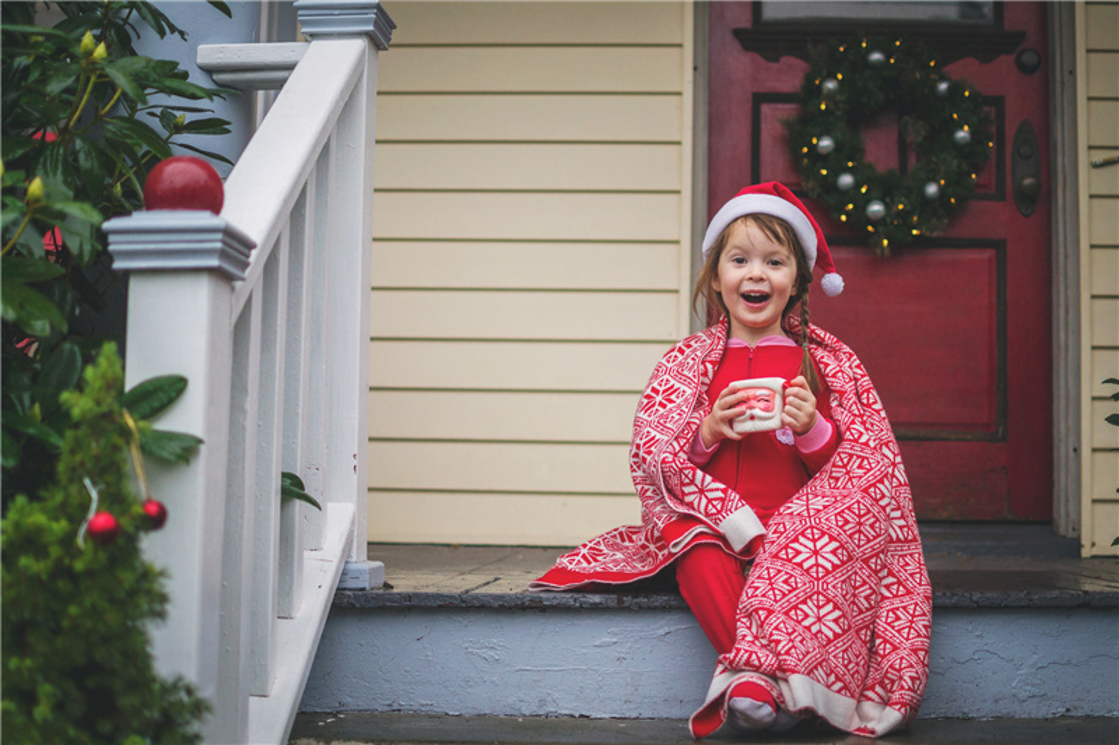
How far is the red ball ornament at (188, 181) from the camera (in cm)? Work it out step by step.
Edges: (143, 185), (223, 185)
Actual size ≈ 10.4 cm
Size in the image = 223 - 143 = 80 px
Focal length ≈ 940 px
Distance from the camera = focal length · actual size / size in the image = 940 · 10.4 / 80 = 122.2 cm
